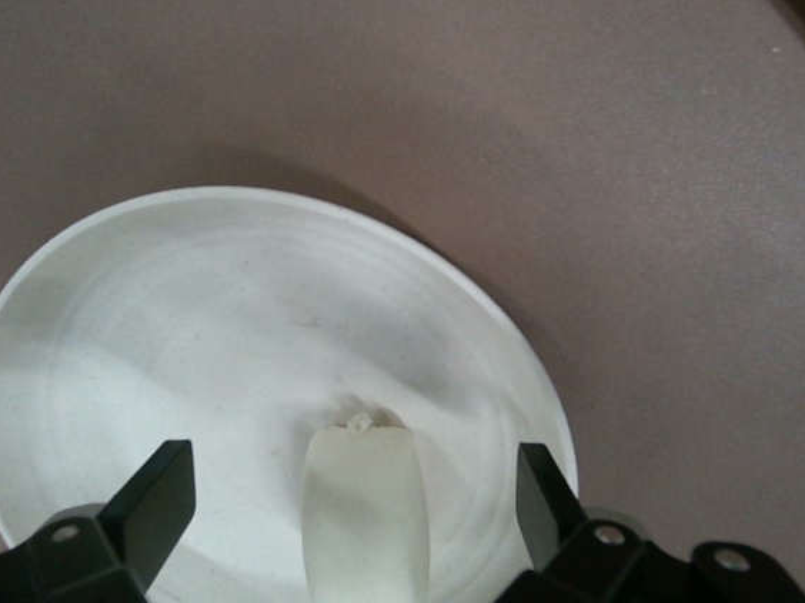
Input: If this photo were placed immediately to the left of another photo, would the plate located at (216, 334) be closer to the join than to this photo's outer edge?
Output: No.
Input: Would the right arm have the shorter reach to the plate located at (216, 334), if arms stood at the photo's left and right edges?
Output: No.
